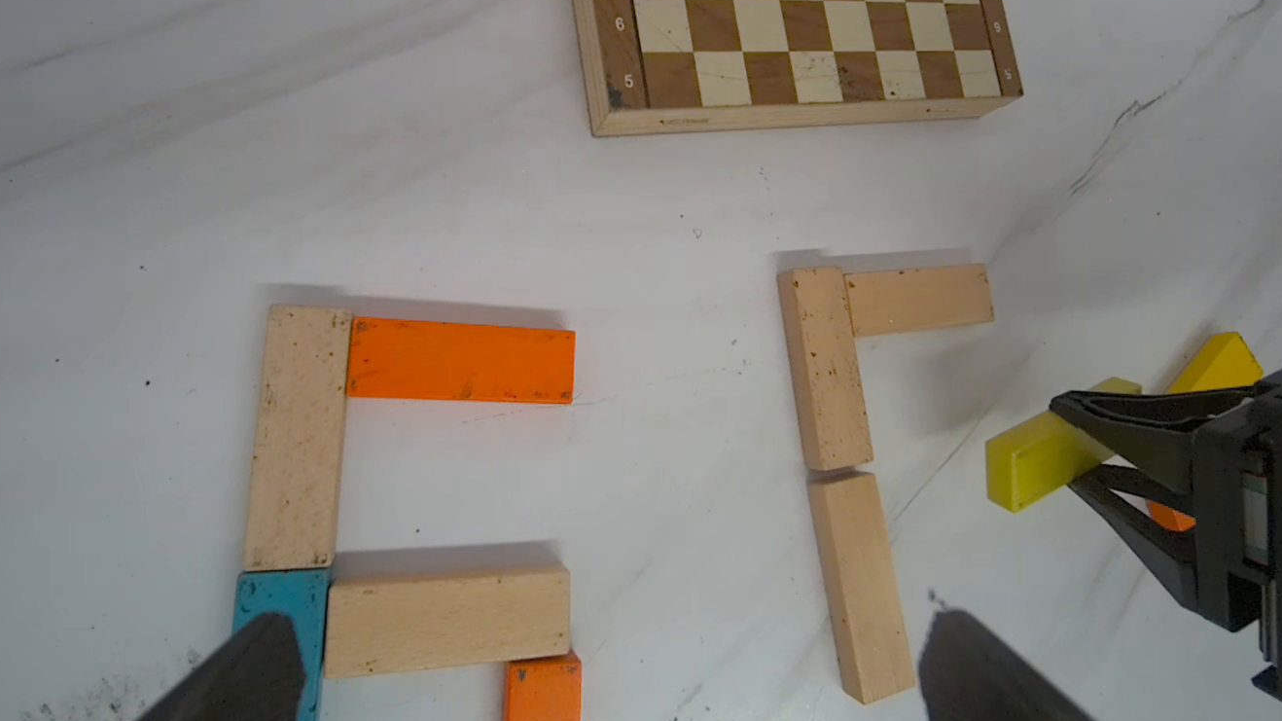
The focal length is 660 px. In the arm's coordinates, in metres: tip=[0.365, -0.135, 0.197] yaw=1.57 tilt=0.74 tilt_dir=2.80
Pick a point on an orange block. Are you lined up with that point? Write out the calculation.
Orange block: at (412, 359)
Going straight down, the gripper lands at: (485, 513)
Gap right in the image ≈ -0.032 m
Gap up in the image ≈ 0.057 m
Image right, in the arm's axes = (cos(yaw), sin(yaw)) = (cos(1.57), sin(1.57)) = (0.001, 1.000)
Image up, in the arm's axes = (-sin(yaw), cos(yaw)) = (-1.000, 0.001)
Move = gap right × image right + gap up × image up = -0.032 × (0.001, 1.000) + 0.057 × (-1.000, 0.001) = (-0.057, -0.032) m
Target = tip + move = (0.365, -0.135) + (-0.057, -0.032) = (0.308, -0.167) m
Distance to move = √((-0.057)² + (-0.032)²) = 0.065 m
Lined up (within 0.02 m)? 0.065 ≥ 0.02, so no
